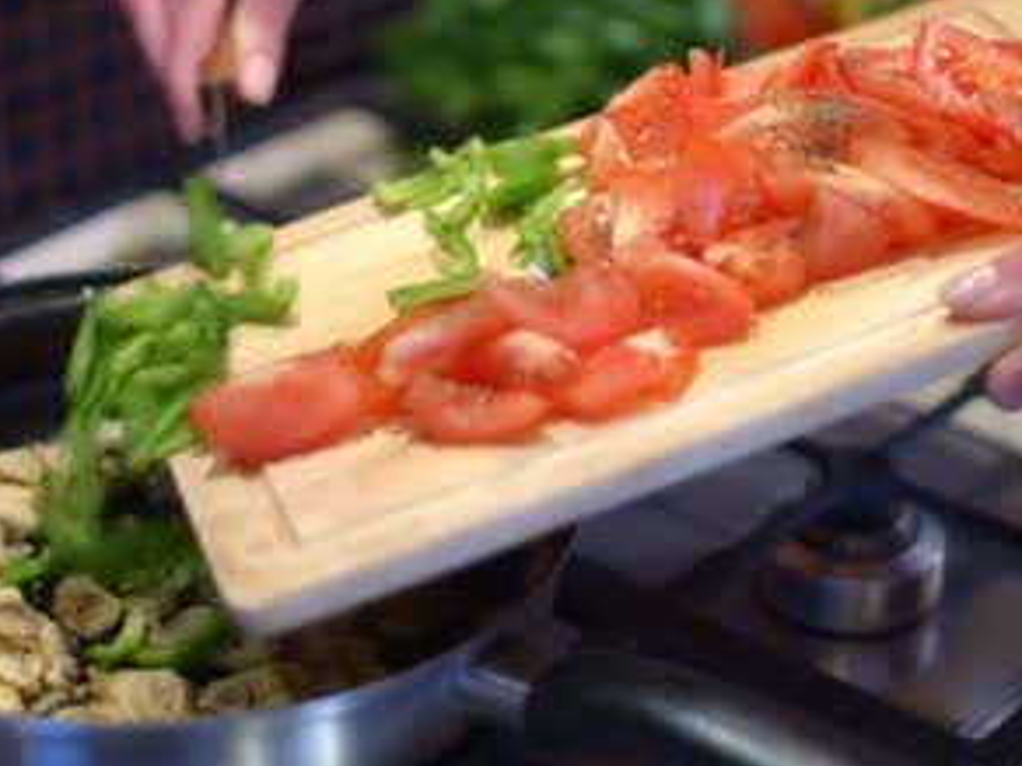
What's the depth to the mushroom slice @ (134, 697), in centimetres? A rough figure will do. The depth is 108 centimetres.
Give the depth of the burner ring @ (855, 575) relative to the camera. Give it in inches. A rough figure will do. Approximately 48 inches.
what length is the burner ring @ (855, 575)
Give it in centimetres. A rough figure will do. I'd guess 6 centimetres.
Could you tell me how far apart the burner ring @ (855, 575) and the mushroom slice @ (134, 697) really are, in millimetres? Around 260 millimetres.
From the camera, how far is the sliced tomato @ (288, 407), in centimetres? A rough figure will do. It's about 109 centimetres away.
